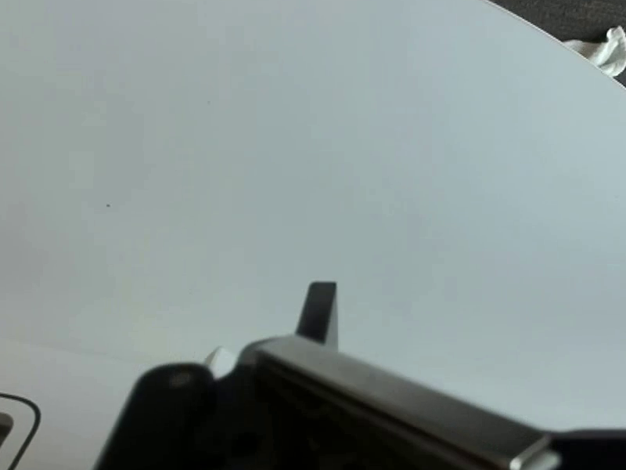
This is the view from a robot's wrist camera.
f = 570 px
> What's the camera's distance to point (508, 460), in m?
0.074 m
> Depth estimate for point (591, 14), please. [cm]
92.4 cm
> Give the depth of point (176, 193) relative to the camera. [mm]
383 mm
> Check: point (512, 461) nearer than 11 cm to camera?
yes
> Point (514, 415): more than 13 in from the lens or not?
yes
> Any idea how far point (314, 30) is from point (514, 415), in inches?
12.3 in
